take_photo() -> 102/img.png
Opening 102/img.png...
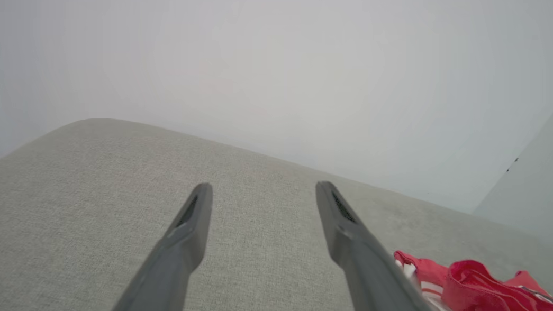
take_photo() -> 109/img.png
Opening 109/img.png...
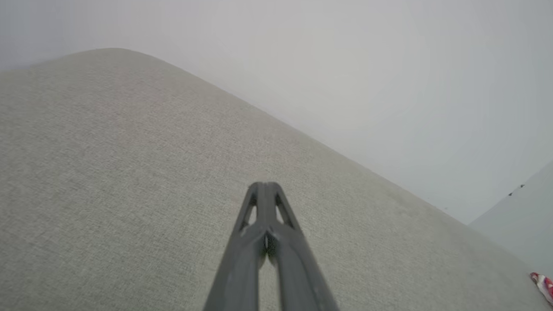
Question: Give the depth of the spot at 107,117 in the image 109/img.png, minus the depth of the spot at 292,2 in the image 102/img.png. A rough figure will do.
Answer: -9 in.

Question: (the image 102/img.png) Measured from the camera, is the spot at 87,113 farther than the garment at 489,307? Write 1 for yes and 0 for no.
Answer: 1

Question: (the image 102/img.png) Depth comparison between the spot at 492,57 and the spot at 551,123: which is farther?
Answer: The spot at 551,123.

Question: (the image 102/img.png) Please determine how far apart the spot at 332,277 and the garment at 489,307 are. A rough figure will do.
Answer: 5 in.

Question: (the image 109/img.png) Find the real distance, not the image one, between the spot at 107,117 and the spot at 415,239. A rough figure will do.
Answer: 17 in.

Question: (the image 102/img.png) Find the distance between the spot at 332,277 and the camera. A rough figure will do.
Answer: 11 in.

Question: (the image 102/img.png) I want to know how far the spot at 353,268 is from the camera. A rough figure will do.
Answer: 3 in.

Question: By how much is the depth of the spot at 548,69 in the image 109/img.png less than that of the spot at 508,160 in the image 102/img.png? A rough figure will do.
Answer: 6 in.

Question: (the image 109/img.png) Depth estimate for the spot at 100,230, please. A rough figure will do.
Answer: 7 in.

